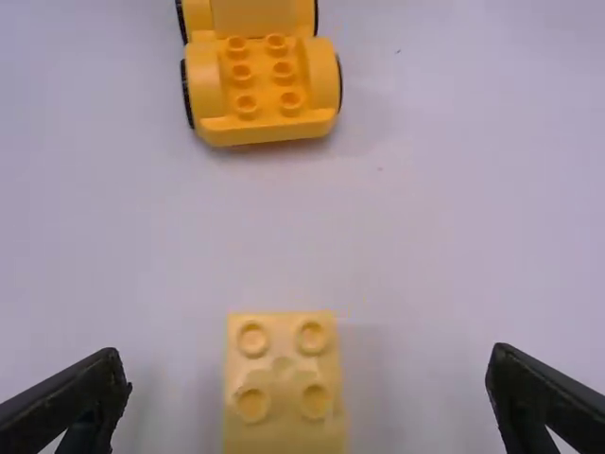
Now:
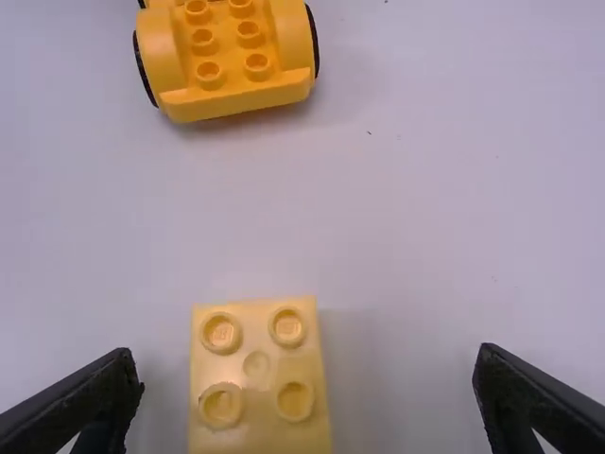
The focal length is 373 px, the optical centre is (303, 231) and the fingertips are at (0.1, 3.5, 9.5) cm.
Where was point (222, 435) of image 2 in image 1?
[254, 428]
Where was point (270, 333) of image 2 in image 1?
[295, 341]
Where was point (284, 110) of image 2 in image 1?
[308, 140]
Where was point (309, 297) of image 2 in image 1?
[331, 312]
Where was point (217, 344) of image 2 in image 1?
[249, 348]
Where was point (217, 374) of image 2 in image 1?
[249, 374]
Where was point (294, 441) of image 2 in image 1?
[315, 436]
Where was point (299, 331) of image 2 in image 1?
[320, 341]
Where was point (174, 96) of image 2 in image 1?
[213, 122]
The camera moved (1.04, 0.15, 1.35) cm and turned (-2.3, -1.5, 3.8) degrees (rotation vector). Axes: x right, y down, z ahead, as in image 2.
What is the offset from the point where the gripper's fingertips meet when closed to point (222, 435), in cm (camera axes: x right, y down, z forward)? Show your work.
Same point in image 1: (254, 428)
Lens distortion: small
Without the rotation = (254, 428) rotated by (2.3, 1.5, -3.8) degrees = (277, 411)
Shift in x = 277 - 222 = 55 px
Pixels from centre = 277 - 303 = -26 px
Depth = (focal length × move right - pixels from centre × move ahead) / shift = (373 × 1.04 - (-26) × 1.35) / 55 = (387.92 - (-35.1)) / 55 = 423.02 / 55 = 7.7 cm
Right of the camera = (x - centre x) × depth / focal length = (222 - 303) × 7.7 / 373 = -1.7 cm
Down from the camera = (y - centre y) × depth / focal length = (435 - 231) × 7.7 / 373 = 4.2 cm
From the fingertips = (right, down, depth) - fingertips = (-1.7, 4.2, 7.7) - (0.1, 3.5, 9.5) = (-1.8, 0.7, -1.8) cm
Would the fingertips close on that exact spot? yes
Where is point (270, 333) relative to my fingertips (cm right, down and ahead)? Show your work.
Same point in image 1: (295, 341)
Lens distortion: small
Without the rotation = (295, 341) rotated by (2.3, 1.5, -3.8) degrees = (312, 325)
Shift in x = 312 - 270 = 42 px
Pixels from centre = 312 - 303 = 9 px
Depth = (focal length × move right - pixels from centre × move ahead) / shift = (373 × 1.04 - 9 × 1.35) / 42 = (387.92 - 12.15) / 42 = 375.77 / 42 = 8.9 cm
Right of the camera = (x - centre x) × depth / focal length = (270 - 303) × 8.9 / 373 = -0.8 cm
Down from the camera = (y - centre y) × depth / focal length = (333 - 231) × 8.9 / 373 = 2.4 cm
From the fingertips = (right, down, depth) - fingertips = (-0.8, 2.4, 8.9) - (0.1, 3.5, 9.5) = (-0.9, -1.1, -0.6) cm
Would the fingertips close on that exact spot? maybe
